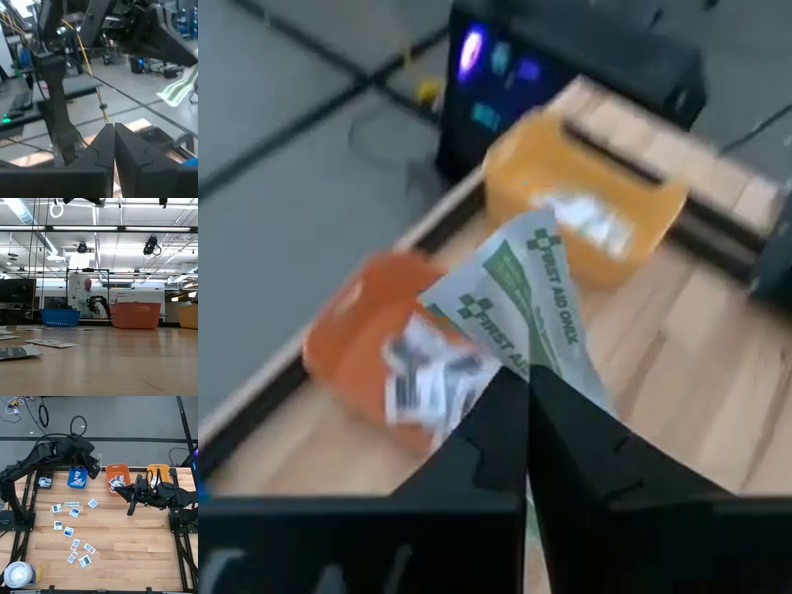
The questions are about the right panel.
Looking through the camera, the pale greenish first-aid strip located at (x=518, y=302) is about 0.3 feet away.
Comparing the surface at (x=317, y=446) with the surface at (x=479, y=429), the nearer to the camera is the surface at (x=479, y=429).
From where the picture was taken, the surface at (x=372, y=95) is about 6.4 feet away.
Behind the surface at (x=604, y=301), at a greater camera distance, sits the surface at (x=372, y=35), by 5.1 feet.
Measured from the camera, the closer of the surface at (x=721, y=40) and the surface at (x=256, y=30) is the surface at (x=256, y=30).
